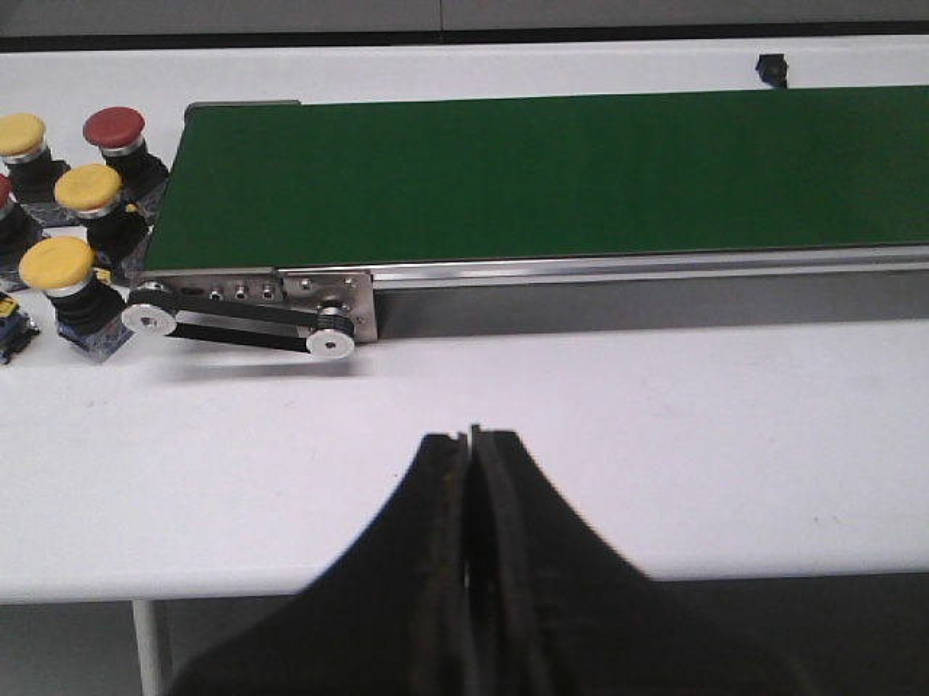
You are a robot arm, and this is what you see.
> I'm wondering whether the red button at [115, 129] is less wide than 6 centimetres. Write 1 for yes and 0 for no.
1
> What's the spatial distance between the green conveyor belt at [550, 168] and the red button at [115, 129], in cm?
28.4 centimetres.
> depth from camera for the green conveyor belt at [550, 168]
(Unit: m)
0.450 metres.
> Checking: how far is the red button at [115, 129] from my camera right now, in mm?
467 millimetres.
